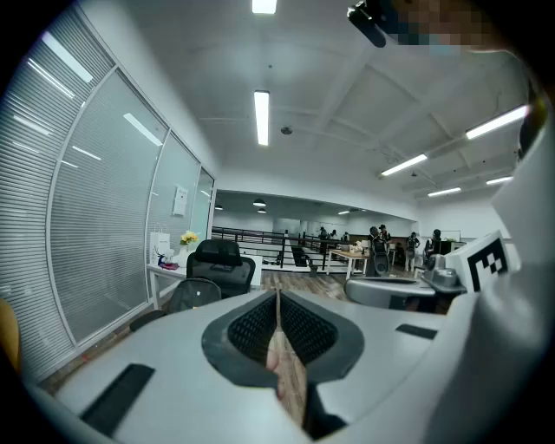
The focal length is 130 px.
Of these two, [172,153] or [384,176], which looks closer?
[172,153]

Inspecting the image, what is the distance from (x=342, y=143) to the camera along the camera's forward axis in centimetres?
301.7

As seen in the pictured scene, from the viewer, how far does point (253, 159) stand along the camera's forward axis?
11.390ft

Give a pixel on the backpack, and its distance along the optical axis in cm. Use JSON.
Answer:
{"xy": [194, 294], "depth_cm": 69.5}

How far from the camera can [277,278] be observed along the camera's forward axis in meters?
3.052

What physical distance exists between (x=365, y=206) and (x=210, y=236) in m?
4.861

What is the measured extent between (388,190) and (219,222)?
632.8 cm

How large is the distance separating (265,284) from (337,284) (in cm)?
170.7

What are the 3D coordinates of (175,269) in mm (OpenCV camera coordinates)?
(-837, 383, 895)

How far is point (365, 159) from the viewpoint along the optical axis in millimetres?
3487

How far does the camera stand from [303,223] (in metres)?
4.587

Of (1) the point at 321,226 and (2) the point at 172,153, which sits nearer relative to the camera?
(2) the point at 172,153

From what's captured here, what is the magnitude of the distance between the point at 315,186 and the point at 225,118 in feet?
9.437

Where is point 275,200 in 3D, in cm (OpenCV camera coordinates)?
(-3.6, -80.3, 459.3)

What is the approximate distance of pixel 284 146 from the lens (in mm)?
3433

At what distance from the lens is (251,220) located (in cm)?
463.2

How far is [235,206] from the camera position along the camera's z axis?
180.56 inches
